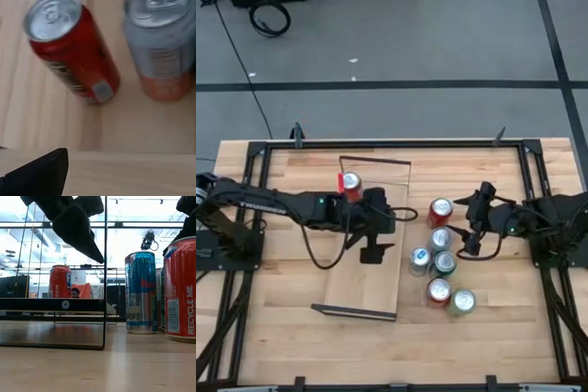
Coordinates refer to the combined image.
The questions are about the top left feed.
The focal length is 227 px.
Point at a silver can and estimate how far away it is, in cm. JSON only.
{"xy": [164, 42], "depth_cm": 17.5}
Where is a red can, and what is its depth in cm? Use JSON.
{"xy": [72, 45], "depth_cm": 19.3}
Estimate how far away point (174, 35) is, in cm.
17.1
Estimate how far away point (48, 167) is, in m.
0.084
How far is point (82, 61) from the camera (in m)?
0.212
